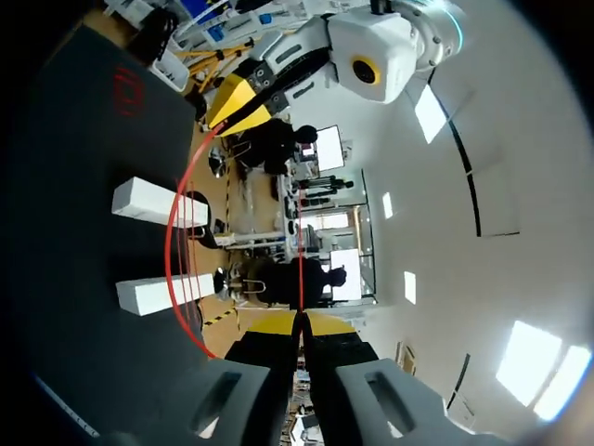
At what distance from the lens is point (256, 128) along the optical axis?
68.14 inches

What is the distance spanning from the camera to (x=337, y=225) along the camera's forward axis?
5.579 metres

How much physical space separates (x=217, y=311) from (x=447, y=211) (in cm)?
285.2

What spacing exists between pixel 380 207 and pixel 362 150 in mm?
1654

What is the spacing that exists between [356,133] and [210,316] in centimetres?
422.7

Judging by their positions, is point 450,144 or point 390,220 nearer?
point 450,144

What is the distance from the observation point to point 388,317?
421.1cm

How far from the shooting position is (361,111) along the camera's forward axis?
3.043 m

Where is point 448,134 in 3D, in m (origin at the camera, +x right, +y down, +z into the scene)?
(1.601, -1.014, 1.505)

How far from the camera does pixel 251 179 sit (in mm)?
2279

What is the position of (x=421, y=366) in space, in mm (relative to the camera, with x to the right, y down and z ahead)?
(2066, 2396, 2248)

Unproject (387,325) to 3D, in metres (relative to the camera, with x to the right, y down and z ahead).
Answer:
(2.159, 2.480, 4.158)

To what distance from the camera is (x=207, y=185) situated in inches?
73.90

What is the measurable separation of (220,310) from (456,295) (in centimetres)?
270.8

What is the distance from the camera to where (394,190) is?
12.761 feet

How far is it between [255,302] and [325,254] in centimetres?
165.3

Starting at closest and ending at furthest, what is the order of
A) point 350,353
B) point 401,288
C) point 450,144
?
point 350,353, point 450,144, point 401,288

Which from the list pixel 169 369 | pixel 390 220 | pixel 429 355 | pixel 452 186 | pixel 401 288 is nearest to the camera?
pixel 169 369

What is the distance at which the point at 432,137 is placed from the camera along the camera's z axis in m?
1.822

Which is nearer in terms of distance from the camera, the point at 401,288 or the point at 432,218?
the point at 432,218

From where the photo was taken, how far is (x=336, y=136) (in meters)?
2.366

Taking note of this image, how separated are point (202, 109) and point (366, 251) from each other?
5163 mm

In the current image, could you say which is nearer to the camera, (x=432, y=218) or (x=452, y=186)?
(x=452, y=186)
